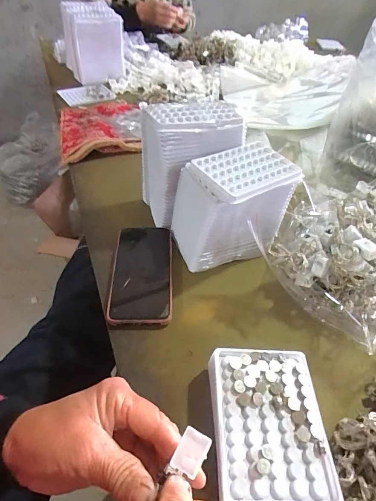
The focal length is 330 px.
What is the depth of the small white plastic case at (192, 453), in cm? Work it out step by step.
Edge pixels: (200, 432), (180, 475)
True size ≈ 3.3 cm
Apparent size = √((200 - 180)² + (475 - 432)²) = 47 px
Depth = focal length × true size / apparent size = 330 × 3.3 / 47 = 23.2 cm
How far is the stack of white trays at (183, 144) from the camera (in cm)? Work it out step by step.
Edge pixels: (167, 103), (167, 228)
True size ≈ 18.7 cm
Apparent size = 228 - 103 = 125 px
Depth = focal length × true size / apparent size = 330 × 18.7 / 125 = 49.4 cm
